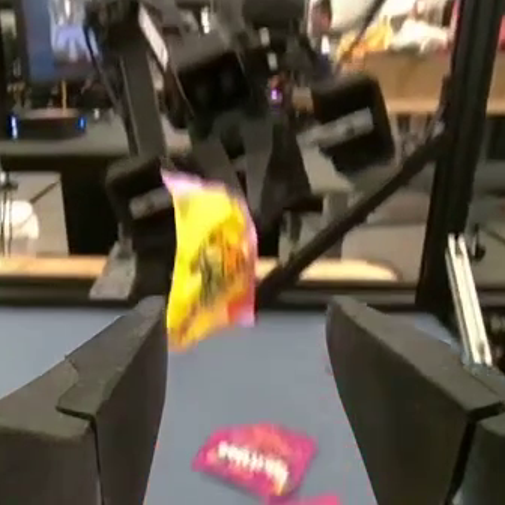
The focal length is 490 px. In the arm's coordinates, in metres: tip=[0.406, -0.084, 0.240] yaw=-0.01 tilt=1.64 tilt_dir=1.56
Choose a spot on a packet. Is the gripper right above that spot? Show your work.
Packet: at (256, 456)
Spot straight below the gripper: below the image
Error right in the image ≈ 0.035 m
Error up in the image ≈ 0.228 m
Image right, in the arm's axes = (cos(yaw), sin(yaw)) = (cos(-0.01), sin(-0.01)) = (1.000, -0.010)
Image up, in the arm's axes = (-sin(yaw), cos(yaw)) = (0.010, 1.000)
Move = error right × image right + error up × image up = 0.035 × (1.000, -0.010) + 0.228 × (0.010, 1.000) = (0.037, 0.228) m
Goal = tip + move = (0.406, -0.084) + (0.037, 0.228) = (0.443, 0.144) m
Distance to move = √(0.037² + 0.228²) = 0.231 m
Lined up (within 0.02 m)? 0.231 ≥ 0.02, so no
